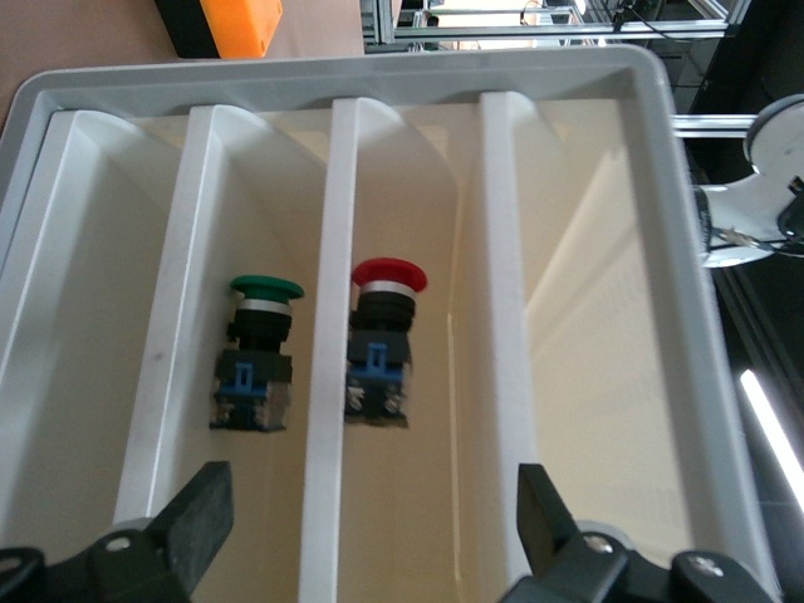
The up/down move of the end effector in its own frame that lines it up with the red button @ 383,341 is 4.1 centimetres up.
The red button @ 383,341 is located 7.8 centimetres from the end effector's fingertips.
